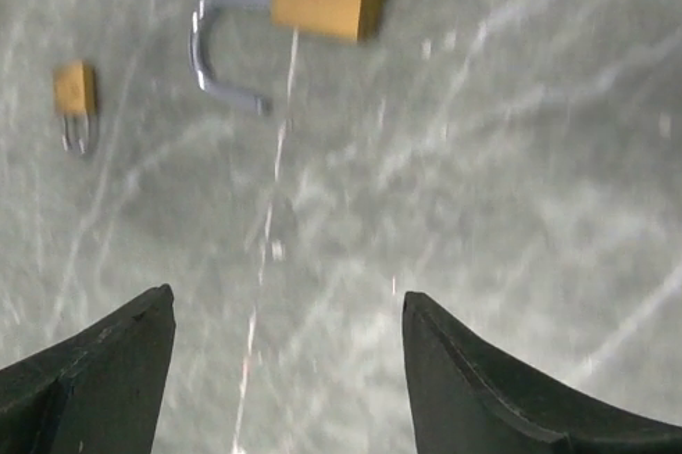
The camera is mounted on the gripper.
> What forward distance along the gripper's axis separates the fingertips from the small brass padlock at pixel 74,79? Answer in cm. Digits only.
23.5
> The small brass padlock at pixel 74,79 is to the right of the end effector, true?
No
